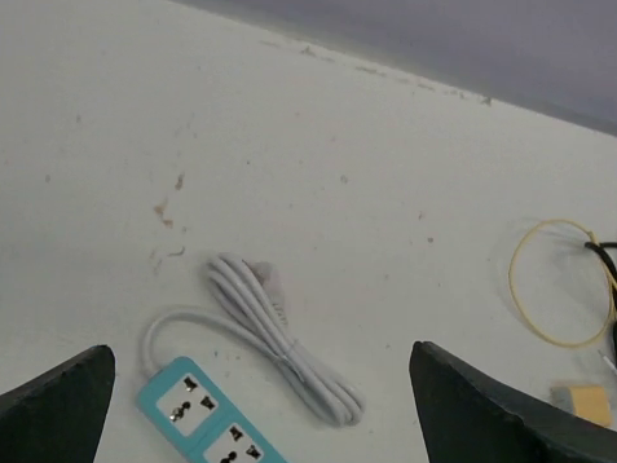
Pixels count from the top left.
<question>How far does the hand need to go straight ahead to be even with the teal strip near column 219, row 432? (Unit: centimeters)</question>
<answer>Something like 7.3cm.</answer>
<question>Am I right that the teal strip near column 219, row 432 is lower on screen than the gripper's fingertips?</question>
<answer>Yes.</answer>
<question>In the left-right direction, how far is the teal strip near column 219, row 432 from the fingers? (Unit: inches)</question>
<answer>Estimate: 1.7in to the left.</answer>
